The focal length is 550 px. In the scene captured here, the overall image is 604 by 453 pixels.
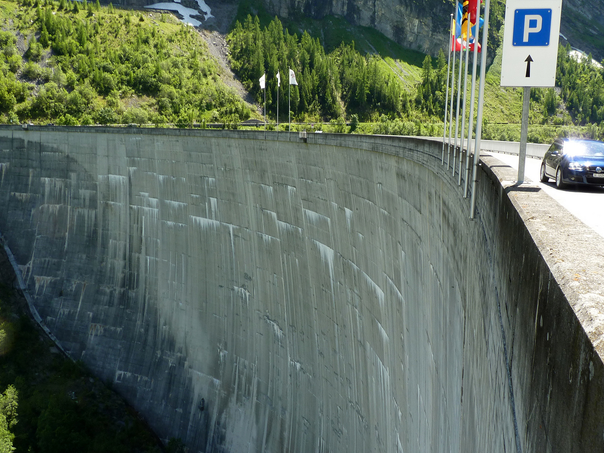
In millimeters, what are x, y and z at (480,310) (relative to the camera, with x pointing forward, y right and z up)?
(5629, 1846, -870)

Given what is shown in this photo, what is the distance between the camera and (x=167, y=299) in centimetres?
2714

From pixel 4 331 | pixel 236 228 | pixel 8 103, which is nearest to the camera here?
pixel 236 228

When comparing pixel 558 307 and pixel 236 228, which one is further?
pixel 236 228

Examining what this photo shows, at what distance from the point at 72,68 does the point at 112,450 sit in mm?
50589

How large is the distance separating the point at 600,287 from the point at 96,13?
8725cm

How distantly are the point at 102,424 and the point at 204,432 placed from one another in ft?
20.0

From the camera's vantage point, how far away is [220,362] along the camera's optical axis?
23.9 meters

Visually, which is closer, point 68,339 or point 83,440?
point 83,440

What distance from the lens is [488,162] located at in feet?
25.9

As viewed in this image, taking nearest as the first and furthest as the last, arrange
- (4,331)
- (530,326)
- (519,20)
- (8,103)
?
1. (530,326)
2. (519,20)
3. (4,331)
4. (8,103)

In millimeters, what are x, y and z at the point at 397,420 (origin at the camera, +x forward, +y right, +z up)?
(12452, 2166, -4381)

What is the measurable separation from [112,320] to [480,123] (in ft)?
88.5

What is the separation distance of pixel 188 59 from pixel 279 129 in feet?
108

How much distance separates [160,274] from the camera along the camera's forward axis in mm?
27485

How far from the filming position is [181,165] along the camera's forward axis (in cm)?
2678

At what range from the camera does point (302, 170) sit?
20.1m

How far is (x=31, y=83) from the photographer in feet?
195

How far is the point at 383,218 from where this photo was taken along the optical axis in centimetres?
1464

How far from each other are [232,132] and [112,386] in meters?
14.5

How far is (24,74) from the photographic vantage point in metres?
59.9

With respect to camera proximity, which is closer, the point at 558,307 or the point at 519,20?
the point at 558,307

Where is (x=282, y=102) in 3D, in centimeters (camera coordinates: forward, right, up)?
(7770, -276, 1738)
